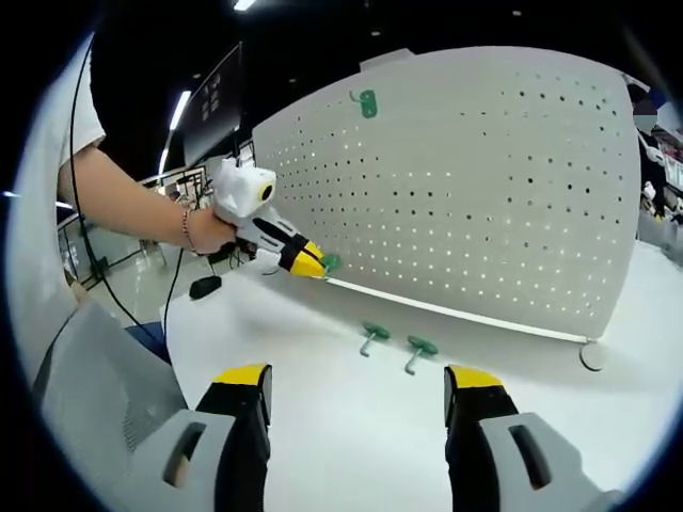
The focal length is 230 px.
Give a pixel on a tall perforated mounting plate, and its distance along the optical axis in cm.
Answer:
[480, 181], 22.4 cm

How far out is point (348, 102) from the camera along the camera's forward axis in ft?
0.922

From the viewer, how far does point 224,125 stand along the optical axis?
1.842 feet

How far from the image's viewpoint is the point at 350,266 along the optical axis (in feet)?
1.369

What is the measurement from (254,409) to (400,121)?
319 millimetres

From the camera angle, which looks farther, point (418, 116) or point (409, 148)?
point (409, 148)

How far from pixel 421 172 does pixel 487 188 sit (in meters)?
0.088

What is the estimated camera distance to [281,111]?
36.9cm

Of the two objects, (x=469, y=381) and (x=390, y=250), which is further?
(x=390, y=250)

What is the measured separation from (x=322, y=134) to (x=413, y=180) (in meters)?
0.179

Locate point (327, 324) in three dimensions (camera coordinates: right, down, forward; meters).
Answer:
(-0.042, 0.098, 0.342)

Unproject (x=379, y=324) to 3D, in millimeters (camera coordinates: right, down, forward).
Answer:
(37, 93, 326)

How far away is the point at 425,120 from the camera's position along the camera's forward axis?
232mm

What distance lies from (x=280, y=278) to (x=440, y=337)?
0.383 meters

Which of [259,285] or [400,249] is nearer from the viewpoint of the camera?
[400,249]

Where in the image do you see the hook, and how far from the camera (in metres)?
[331, 261], 0.298 metres

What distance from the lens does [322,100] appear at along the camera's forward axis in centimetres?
30.4

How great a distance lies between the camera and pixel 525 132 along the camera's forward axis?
0.163 m

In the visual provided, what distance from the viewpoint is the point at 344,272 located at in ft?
1.427
